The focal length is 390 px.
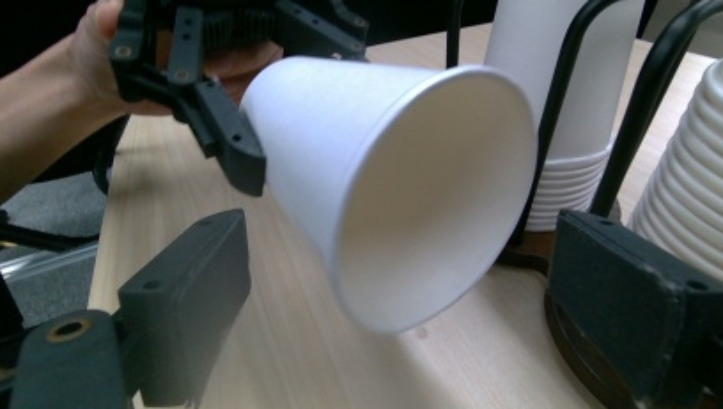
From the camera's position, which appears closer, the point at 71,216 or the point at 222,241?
the point at 222,241

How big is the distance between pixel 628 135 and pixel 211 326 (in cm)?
13.3

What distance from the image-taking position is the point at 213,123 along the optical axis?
128mm

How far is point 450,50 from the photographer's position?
20.0 cm

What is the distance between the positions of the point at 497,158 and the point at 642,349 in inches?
2.39

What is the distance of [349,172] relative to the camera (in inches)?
3.07

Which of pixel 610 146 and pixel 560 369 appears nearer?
pixel 560 369

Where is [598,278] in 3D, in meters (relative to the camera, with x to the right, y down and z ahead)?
(0.048, 0.015, 0.077)

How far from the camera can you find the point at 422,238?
4.83 inches

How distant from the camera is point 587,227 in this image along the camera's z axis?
3.21 inches

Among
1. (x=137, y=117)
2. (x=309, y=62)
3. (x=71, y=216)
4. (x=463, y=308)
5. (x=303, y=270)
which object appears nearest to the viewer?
(x=309, y=62)

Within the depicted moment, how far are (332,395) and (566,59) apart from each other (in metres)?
0.161

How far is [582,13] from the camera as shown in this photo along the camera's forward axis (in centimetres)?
13.4

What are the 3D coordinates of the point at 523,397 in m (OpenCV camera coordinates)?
(0.065, 0.077, 0.152)

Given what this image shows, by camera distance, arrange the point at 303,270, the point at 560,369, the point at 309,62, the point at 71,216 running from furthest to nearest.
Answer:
1. the point at 71,216
2. the point at 303,270
3. the point at 560,369
4. the point at 309,62

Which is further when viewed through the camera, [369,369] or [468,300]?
[468,300]

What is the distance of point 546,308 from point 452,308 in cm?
4.3

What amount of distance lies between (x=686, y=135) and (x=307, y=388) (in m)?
0.166

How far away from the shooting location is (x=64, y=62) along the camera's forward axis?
0.693ft

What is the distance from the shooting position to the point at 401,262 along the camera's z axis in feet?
0.392

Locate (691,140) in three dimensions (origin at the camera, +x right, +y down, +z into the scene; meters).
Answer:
(0.102, -0.020, 0.118)

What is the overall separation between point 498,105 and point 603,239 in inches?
1.60

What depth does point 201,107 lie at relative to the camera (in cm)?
13.4
